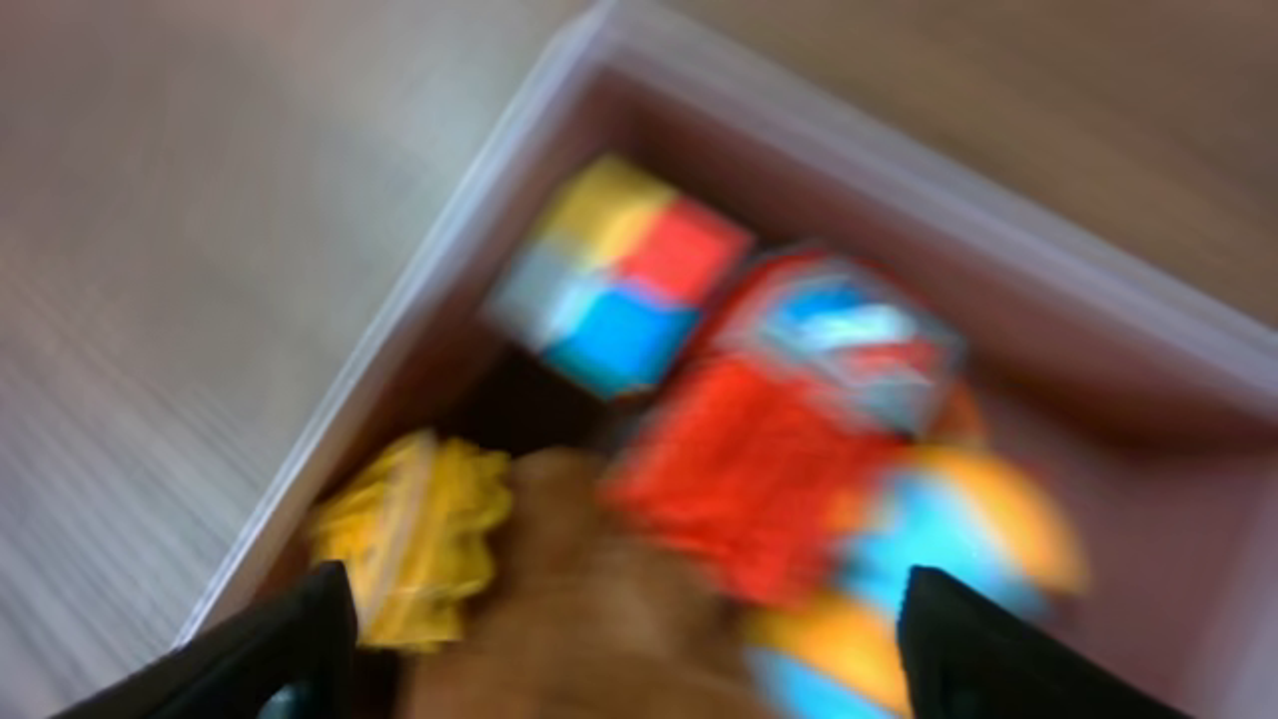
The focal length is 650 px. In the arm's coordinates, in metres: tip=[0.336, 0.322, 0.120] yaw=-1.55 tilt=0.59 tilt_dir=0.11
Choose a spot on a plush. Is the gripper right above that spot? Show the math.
Plush: at (602, 636)
Where the gripper would land: (647, 548)
Error right in the picture: about -0.009 m
Error up in the picture: about -0.018 m
Picture right, in the arm's axes = (cos(yaw), sin(yaw)) = (cos(-1.55), sin(-1.55)) = (0.021, -1.000)
Picture up, in the arm's axes = (-sin(yaw), cos(yaw)) = (1.000, 0.021)
Move = error right * picture right + error up * picture up = -0.009 * (0.021, -1.000) + (-0.018) * (1.000, 0.021) = (-0.018, 0.009) m
Goal = tip + move = (0.336, 0.322) + (-0.018, 0.009) = (0.318, 0.331) m
Length of the move = sqrt((-0.018)^2 + 0.009^2) = 0.02012 m
Lined up (within 0.02 m)? 0.02012 >= 0.02, so no
